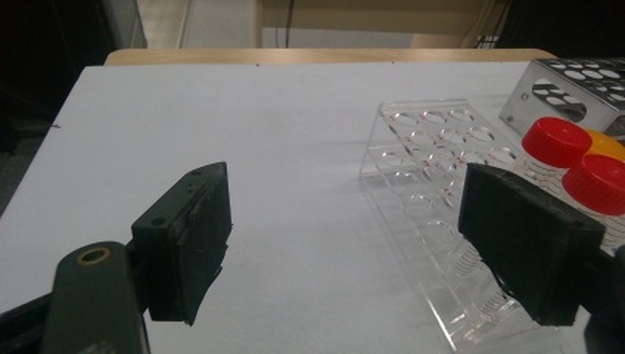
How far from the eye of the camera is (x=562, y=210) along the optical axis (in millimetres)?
70

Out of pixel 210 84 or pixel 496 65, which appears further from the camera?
pixel 496 65

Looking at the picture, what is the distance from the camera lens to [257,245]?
22.1cm

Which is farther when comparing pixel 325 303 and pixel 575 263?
pixel 325 303

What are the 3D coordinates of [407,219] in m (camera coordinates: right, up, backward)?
(0.075, -0.033, -0.252)

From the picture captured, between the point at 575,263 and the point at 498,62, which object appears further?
the point at 498,62

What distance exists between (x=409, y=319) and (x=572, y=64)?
1.104ft

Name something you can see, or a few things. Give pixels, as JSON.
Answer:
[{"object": "clear rack", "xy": [434, 170]}]

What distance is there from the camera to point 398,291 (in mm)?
207

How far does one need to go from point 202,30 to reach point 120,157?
2383mm

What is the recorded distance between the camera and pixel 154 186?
25.0 cm

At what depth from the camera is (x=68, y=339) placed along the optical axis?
0.044 meters

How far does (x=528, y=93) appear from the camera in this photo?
348 mm

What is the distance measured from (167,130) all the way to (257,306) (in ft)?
0.640

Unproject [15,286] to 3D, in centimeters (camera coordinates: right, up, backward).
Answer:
(-17.1, -6.3, -18.4)

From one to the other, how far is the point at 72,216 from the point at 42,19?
114.0 cm

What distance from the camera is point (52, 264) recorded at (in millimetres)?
196

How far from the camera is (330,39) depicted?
213.5 centimetres
